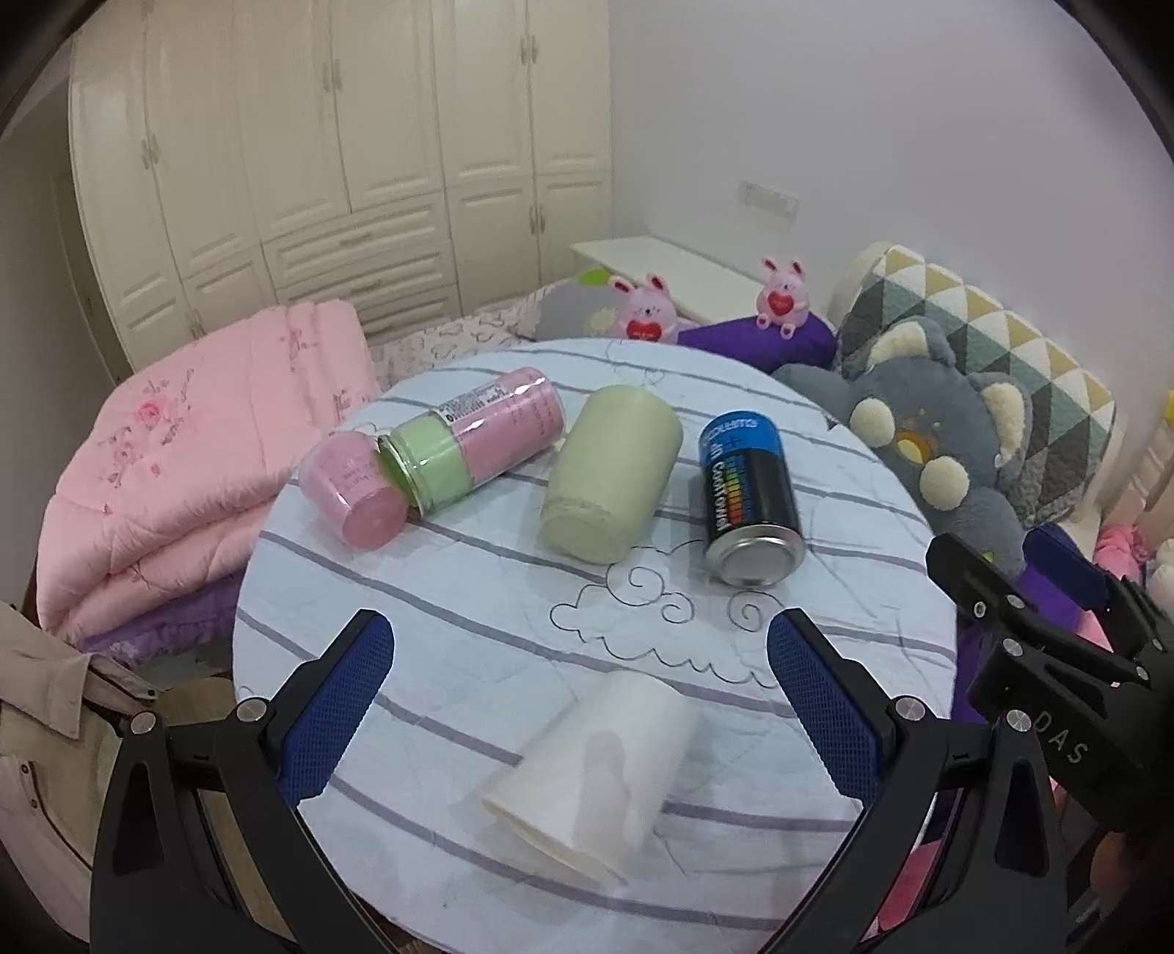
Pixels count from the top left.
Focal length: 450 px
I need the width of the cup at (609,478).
Around 7.0 cm, I'd say.
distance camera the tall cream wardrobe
Around 135.8 cm.
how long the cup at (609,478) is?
Roughly 11.9 cm.
